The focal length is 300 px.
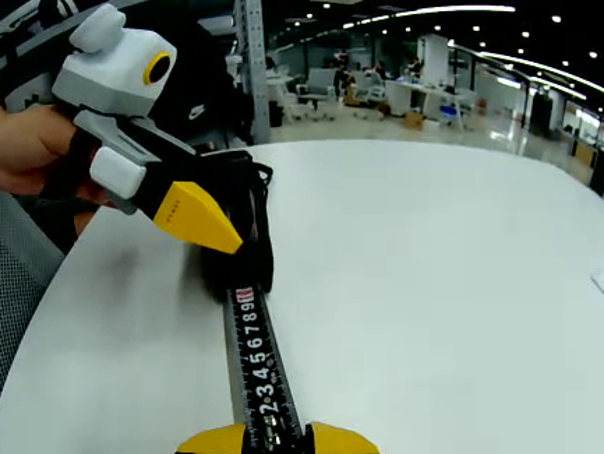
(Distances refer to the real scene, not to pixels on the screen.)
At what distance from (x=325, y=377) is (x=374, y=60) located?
616.9cm

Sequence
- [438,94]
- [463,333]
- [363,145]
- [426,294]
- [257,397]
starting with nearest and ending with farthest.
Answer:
[257,397]
[463,333]
[426,294]
[363,145]
[438,94]

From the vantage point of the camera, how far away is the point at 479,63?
423.5cm

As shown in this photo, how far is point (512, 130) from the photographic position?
13.178 ft

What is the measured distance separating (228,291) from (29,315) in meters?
0.230

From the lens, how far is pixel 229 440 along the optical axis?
7.4 centimetres

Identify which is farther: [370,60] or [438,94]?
[370,60]

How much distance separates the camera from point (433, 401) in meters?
0.127

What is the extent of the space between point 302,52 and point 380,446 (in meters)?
5.969

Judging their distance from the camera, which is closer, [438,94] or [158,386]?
[158,386]

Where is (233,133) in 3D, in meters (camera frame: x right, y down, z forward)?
(-0.246, -0.354, 1.044)

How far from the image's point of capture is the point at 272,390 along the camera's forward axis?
0.114m

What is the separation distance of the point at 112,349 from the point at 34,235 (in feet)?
0.677

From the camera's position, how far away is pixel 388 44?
16.023 feet

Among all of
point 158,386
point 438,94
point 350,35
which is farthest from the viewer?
point 350,35

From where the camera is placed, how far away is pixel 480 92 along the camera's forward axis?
4484mm

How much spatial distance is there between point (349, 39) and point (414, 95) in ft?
5.941

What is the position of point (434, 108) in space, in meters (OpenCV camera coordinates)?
(2.120, -1.968, 4.158)

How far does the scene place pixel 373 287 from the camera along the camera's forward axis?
210 mm

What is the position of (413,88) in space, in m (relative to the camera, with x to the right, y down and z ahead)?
(1.826, -2.313, 4.238)

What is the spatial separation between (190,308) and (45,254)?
0.717 feet

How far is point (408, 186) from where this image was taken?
0.378m

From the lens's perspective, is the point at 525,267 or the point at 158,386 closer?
the point at 158,386
